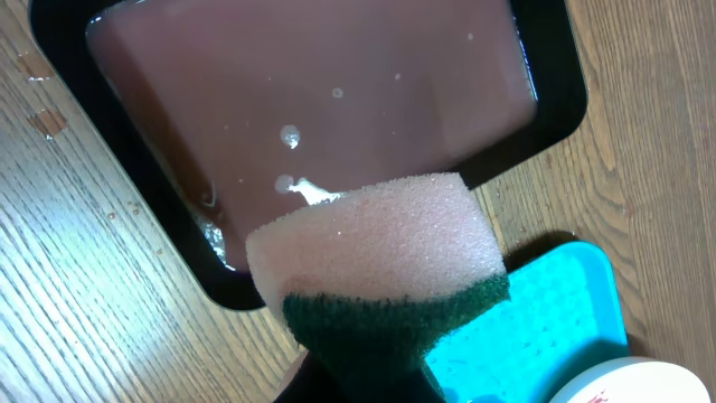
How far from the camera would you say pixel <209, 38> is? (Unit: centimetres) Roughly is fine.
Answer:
approximately 21 centimetres
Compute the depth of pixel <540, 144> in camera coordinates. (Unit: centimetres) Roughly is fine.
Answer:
approximately 24 centimetres
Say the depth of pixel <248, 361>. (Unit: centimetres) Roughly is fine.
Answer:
approximately 26 centimetres
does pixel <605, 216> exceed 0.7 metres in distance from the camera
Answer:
nope
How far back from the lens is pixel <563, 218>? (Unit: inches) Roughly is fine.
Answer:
approximately 12 inches
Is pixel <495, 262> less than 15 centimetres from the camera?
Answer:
yep
